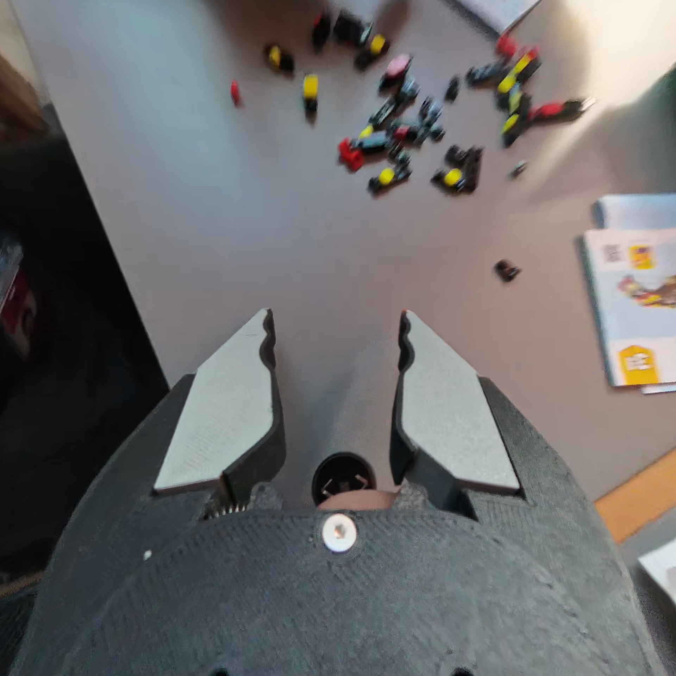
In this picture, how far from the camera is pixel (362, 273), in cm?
Close to 17.6 centimeters.
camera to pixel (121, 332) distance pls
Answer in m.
Approximately 0.297 meters.
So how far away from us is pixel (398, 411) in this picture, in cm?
The camera is 7.9 centimeters from pixel (398, 411).
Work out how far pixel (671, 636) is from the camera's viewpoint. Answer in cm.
It's about 13.0 centimeters away.
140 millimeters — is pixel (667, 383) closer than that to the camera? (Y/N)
N
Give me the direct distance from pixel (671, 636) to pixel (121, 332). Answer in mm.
439 millimeters or so.
